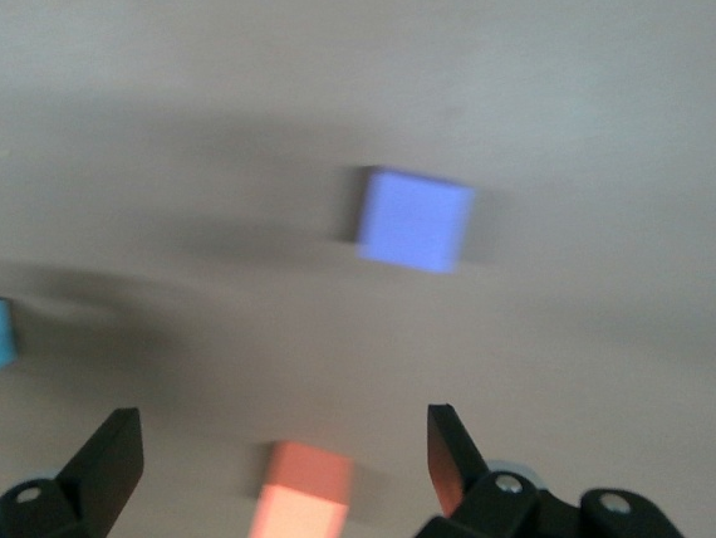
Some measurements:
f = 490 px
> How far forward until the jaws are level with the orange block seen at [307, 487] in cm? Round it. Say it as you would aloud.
twenty-two centimetres
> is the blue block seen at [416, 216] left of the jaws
no
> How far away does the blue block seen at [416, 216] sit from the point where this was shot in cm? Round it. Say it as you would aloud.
thirty-three centimetres
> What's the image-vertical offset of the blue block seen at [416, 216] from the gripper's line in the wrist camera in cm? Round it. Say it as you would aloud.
up five centimetres
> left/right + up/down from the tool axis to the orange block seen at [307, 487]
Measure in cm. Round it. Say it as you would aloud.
right zero centimetres, down eighteen centimetres
